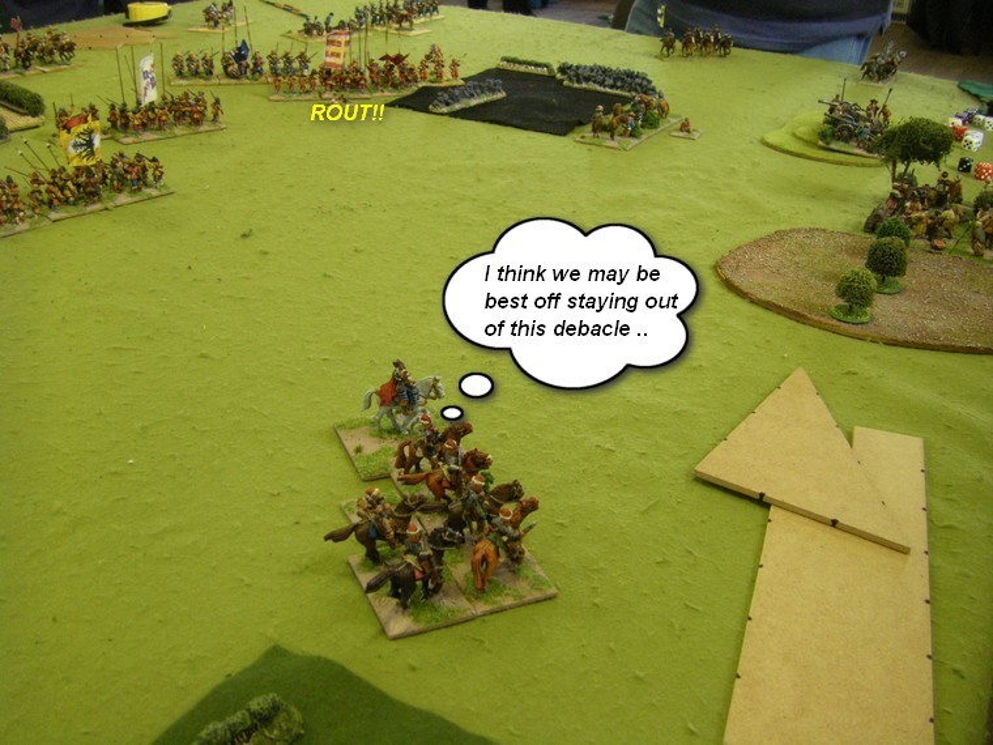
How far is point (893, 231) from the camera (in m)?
0.564
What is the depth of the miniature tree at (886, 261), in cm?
54.4
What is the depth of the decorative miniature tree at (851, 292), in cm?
51.3
